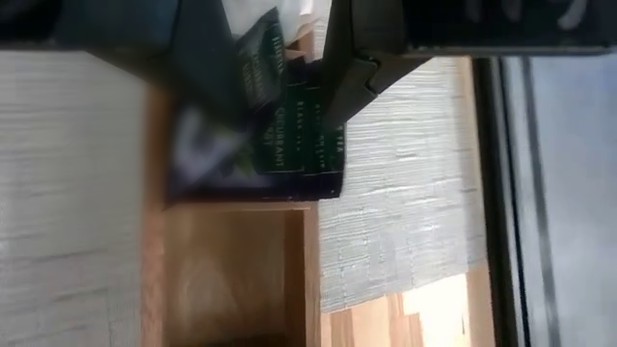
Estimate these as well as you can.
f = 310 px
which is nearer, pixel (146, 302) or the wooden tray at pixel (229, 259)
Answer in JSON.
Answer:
{"estimate": "pixel (146, 302)"}
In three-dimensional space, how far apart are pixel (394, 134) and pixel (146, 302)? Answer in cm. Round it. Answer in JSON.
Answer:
{"estimate_cm": 19}
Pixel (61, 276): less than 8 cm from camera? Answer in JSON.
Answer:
{"estimate": false}
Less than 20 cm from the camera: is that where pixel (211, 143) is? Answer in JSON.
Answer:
{"estimate": true}
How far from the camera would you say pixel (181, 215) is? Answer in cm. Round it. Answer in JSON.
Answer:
{"estimate_cm": 17}
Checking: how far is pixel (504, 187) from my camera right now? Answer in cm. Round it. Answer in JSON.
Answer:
{"estimate_cm": 25}
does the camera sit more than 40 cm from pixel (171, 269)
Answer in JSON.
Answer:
{"estimate": false}
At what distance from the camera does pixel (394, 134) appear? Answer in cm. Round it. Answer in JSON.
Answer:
{"estimate_cm": 23}
